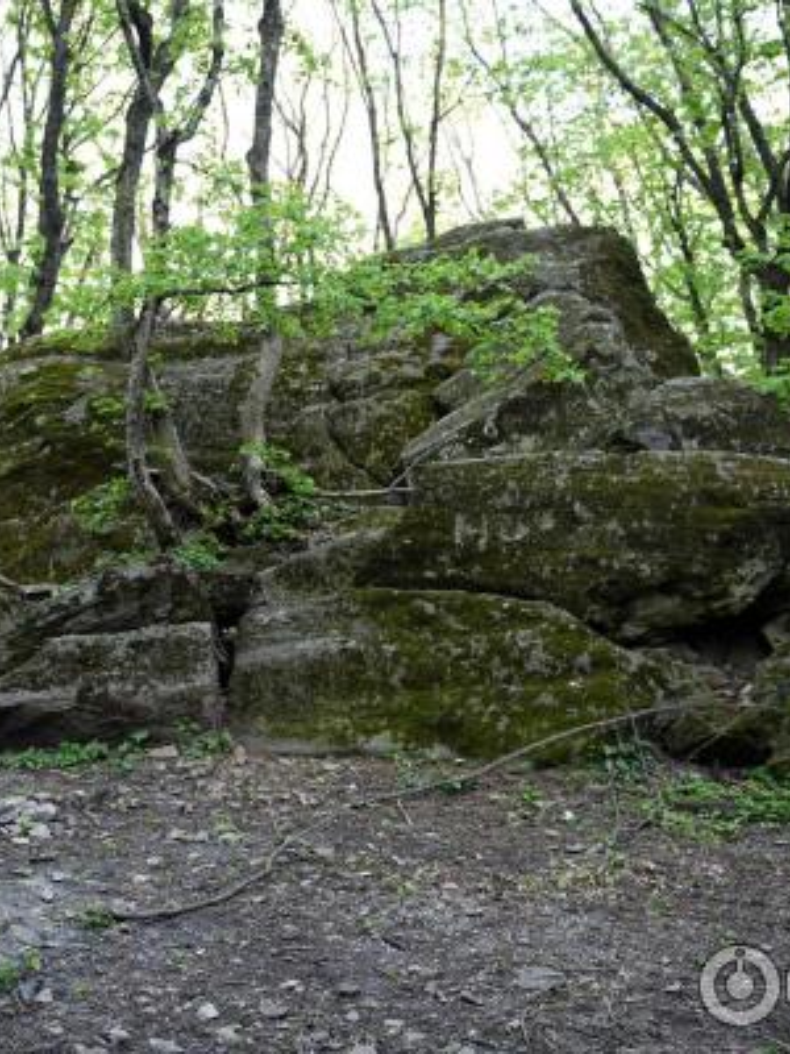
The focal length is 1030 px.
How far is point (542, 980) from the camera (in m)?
4.535
